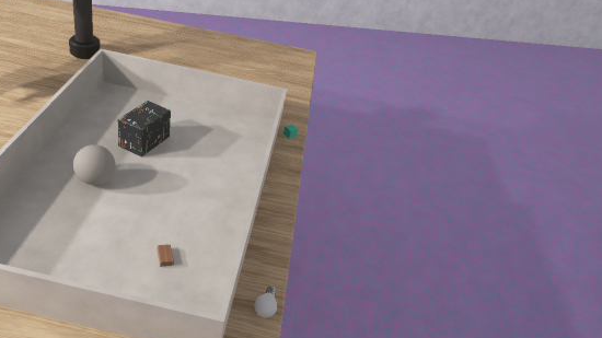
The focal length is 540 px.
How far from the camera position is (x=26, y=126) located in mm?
844

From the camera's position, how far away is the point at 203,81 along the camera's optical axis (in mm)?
1112

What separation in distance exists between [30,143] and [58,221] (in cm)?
16.4

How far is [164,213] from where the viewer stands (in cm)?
85.1

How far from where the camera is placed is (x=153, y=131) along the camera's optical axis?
959 mm

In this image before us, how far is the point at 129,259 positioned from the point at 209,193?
0.200m

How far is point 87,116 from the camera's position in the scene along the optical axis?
1.022 meters

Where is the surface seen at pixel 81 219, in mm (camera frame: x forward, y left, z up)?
(804, 339, -78)

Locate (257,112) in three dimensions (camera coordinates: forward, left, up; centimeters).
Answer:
(114.1, 9.3, 12.1)

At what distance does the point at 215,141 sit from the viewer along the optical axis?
1.038 meters

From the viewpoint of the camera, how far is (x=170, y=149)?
0.990 m

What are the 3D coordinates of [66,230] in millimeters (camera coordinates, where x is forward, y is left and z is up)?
(780, 353, -92)

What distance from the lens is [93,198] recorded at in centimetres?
84.6

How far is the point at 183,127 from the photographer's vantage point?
3.464ft
